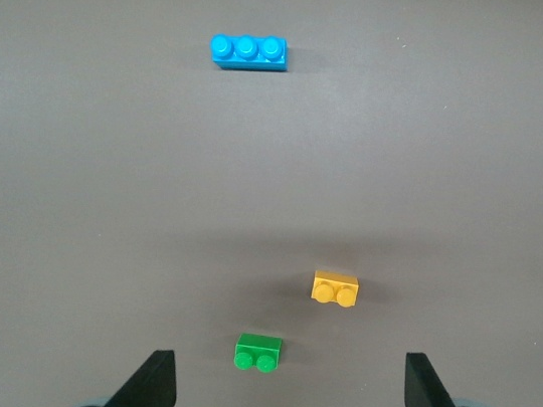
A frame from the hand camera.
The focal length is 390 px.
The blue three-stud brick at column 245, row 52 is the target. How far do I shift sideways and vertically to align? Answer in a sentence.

Before approaching the blue three-stud brick at column 245, row 52, the arm must first move 80 millimeters to the left and 235 millimeters up.

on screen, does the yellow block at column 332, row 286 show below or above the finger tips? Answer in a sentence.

The yellow block at column 332, row 286 appears above the finger tips in the photo.

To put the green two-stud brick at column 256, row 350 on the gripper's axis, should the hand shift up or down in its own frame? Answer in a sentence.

In the end effector's frame, pointing straight at the green two-stud brick at column 256, row 350 requires the gripper to move down.

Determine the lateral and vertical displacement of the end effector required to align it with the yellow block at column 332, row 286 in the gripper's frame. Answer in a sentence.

The in-plane displacement from the gripper axis to the yellow block at column 332, row 286 amounts to 31 millimeters to the right and 72 millimeters down.

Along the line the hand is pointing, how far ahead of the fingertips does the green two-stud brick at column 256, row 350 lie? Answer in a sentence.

Measured along the approach axis, the fingertips are short of the green two-stud brick at column 256, row 350 by 378 millimeters.

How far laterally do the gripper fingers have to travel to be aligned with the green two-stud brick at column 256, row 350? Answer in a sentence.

Centering the tool tip on the green two-stud brick at column 256, row 350 calls for a sideways translation of 76 millimeters to the left.

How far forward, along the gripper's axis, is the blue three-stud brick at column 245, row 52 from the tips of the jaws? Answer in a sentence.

Along the tool axis, the blue three-stud brick at column 245, row 52 sits beyond the tool tip by 346 millimeters.

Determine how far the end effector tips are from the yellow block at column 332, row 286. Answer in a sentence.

The distance from the fingertips to the yellow block at column 332, row 286 is 380 millimeters.

